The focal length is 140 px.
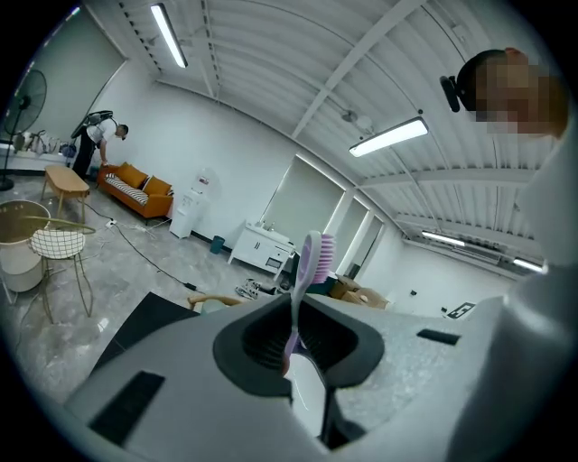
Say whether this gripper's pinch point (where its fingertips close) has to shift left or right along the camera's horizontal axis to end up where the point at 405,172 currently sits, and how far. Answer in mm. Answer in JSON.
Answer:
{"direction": "right", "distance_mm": 1955}

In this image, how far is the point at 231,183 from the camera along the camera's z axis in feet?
7.96

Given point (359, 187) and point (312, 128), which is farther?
point (359, 187)

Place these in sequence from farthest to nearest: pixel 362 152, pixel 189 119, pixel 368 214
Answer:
pixel 368 214
pixel 189 119
pixel 362 152

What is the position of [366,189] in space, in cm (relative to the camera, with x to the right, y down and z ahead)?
(180.6, -94.4, 295.2)

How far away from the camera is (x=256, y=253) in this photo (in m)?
2.29

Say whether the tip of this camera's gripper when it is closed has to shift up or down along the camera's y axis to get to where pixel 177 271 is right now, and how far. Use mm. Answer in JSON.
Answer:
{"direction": "down", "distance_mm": 463}

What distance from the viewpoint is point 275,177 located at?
2.66 m

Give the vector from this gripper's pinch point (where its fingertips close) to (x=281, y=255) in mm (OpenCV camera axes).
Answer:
(-178, 447, 2329)

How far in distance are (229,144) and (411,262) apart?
6.01 metres

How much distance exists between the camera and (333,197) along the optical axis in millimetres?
3152

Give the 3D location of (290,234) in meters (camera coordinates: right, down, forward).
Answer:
(-0.008, 0.129, 3.009)

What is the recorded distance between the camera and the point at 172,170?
6.640 feet

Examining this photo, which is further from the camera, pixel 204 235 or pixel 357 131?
pixel 204 235

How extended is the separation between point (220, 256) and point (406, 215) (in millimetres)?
4559

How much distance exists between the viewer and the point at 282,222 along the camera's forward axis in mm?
2898

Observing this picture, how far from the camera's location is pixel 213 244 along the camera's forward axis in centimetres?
220.1

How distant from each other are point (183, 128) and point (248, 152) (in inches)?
58.35

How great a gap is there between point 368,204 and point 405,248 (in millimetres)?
2423

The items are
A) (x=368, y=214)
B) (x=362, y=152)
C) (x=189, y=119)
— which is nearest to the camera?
(x=362, y=152)

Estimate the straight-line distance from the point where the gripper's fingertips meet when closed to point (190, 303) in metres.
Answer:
0.65

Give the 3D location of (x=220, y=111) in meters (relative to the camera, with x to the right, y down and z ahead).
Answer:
(-1.412, -2.371, 2.063)

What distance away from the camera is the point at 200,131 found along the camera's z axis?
203.9cm

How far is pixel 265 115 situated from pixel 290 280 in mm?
3317

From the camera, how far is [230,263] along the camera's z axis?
7.341 ft

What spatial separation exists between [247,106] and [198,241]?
2751 millimetres

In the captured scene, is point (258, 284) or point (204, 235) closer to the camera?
point (258, 284)
